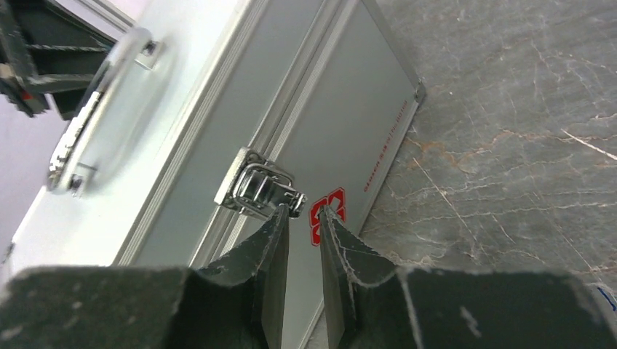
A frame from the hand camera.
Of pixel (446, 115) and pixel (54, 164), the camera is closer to pixel (54, 164).
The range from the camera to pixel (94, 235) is fourteen centimetres.
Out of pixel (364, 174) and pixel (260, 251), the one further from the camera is pixel (364, 174).
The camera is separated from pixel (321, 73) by seventeen centimetres.
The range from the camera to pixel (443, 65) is twenty-five centimetres.
